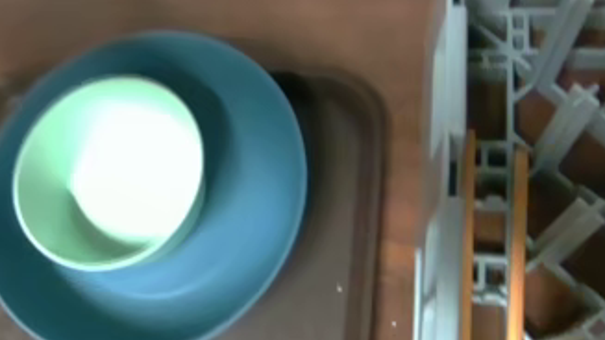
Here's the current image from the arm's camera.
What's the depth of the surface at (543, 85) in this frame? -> 36.9 cm
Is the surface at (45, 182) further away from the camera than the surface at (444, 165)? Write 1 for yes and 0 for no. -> 1
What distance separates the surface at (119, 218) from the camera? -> 37.7 cm
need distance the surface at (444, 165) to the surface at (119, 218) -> 21.2 cm
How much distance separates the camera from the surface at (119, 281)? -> 36.1 cm
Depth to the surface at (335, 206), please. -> 36.9 cm
